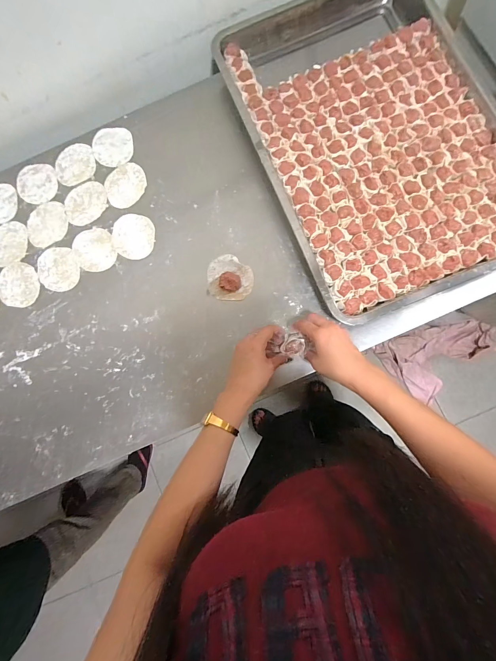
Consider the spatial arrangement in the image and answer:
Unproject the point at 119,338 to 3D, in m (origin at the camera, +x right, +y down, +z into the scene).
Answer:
(-0.226, 0.014, 0.533)

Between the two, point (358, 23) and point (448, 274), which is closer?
point (448, 274)

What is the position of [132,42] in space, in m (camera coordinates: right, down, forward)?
(-0.207, -0.515, 0.541)

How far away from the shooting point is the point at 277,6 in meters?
0.574

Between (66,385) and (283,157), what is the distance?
0.549m

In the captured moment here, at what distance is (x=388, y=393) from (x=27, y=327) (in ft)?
1.976

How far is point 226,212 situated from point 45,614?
106.3 cm

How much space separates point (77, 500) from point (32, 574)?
1.718 ft

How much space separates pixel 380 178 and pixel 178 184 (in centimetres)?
35.7

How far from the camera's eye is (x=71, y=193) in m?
0.578

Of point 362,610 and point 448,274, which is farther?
point 448,274

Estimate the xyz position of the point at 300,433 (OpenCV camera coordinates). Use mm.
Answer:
(198, 386, 1137)

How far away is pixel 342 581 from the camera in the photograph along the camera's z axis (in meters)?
0.159

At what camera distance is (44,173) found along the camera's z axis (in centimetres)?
58.4

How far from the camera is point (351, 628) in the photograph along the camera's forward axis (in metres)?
0.143

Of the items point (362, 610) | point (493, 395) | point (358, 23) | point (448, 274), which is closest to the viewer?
point (362, 610)

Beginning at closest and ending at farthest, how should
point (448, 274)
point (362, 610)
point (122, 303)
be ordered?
point (362, 610) < point (448, 274) < point (122, 303)

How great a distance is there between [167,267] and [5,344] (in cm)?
32.6

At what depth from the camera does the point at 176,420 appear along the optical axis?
0.507 m

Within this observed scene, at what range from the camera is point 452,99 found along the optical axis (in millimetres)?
519

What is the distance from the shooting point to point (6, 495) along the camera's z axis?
509mm

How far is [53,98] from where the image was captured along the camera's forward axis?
544mm

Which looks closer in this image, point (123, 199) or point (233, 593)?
point (233, 593)
